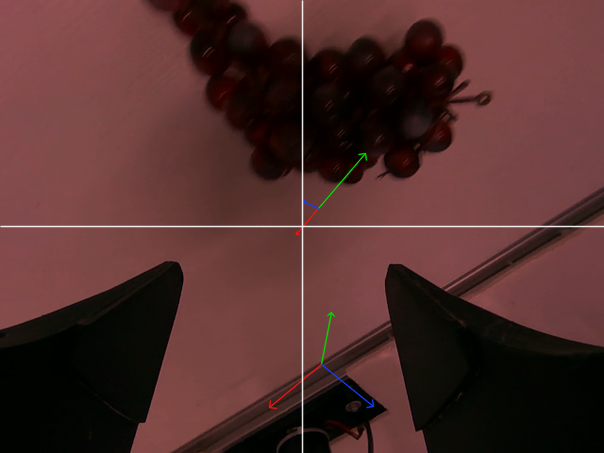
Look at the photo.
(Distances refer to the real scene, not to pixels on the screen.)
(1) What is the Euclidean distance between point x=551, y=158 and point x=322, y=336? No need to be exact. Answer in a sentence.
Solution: The 3D distance between point x=551, y=158 and point x=322, y=336 comes to 261mm.
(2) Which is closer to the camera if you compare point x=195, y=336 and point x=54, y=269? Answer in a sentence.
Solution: Checking point x=195, y=336 against point x=54, y=269, the one with less depth is point x=54, y=269.
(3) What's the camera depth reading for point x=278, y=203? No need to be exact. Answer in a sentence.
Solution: Looking through the camera, point x=278, y=203 is about 278mm away.
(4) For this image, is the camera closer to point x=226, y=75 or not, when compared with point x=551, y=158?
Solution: yep
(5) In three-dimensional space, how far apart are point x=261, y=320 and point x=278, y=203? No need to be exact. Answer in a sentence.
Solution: A string stretched from point x=261, y=320 to point x=278, y=203 would measure 123mm.
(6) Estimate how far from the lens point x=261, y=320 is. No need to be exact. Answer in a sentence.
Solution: The range from the camera to point x=261, y=320 is 342mm.
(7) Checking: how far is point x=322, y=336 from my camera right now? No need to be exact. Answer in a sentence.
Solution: From the viewpoint of this photo, point x=322, y=336 is 374mm away.
